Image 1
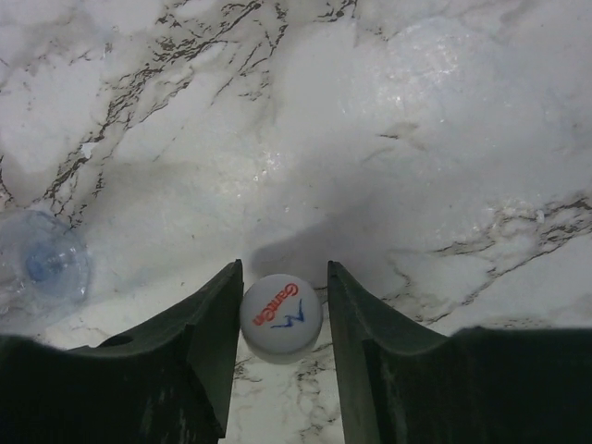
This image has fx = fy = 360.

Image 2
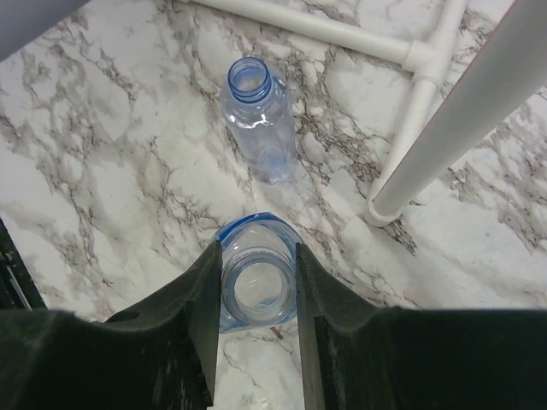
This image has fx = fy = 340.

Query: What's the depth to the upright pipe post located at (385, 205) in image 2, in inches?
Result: approx. 11.7 inches
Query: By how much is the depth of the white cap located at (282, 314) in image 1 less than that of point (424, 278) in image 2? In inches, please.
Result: 8.9 inches
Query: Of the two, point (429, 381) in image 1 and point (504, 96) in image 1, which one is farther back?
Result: point (504, 96) in image 1
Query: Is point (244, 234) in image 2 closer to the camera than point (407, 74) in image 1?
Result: no
